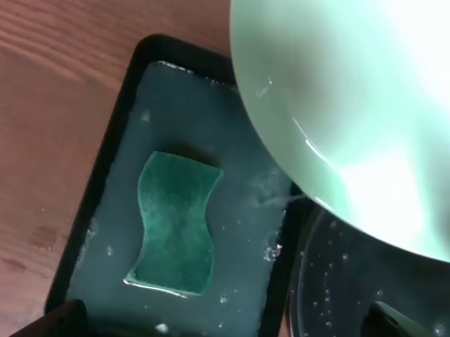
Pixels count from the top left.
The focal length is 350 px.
**Question:** Is the dark green rectangular tray at (111,186) sitting left or right of the fingertips?
**Answer:** left

**Question:** Tell me the sideways offset of the green sponge at (175,222) relative to the end effector. Answer in millimetres. No need to be exact. Use signs: + is right.
**Answer:** -44

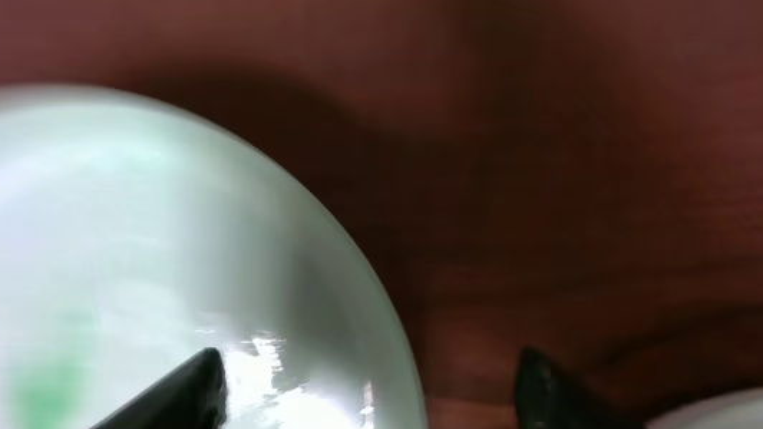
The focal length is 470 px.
**Question:** Is the plate at (124,250) sitting left or right of the fingertips?
**Answer:** left

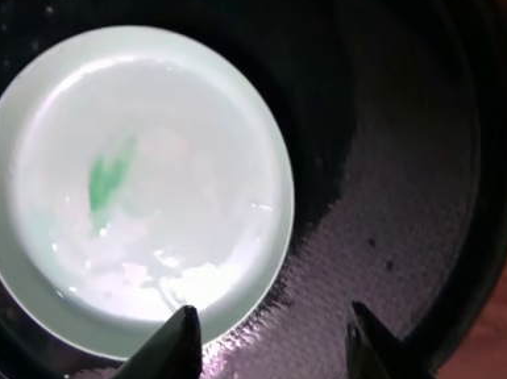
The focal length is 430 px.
**Question:** Is the plate at (134,187) sitting left or right of the fingertips?
**Answer:** left

